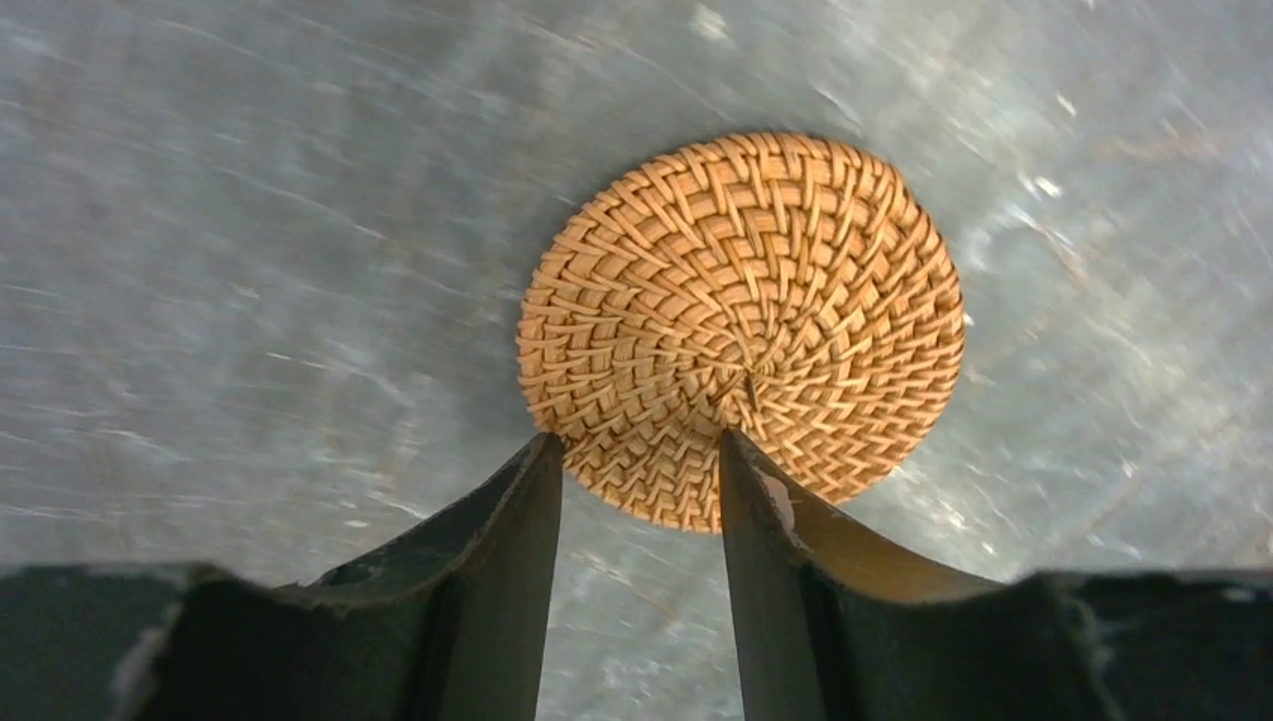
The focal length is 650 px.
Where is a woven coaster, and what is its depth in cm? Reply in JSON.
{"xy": [745, 304], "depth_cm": 13.3}
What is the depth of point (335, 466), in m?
0.157
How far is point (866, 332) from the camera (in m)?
0.137
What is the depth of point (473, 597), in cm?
7.0
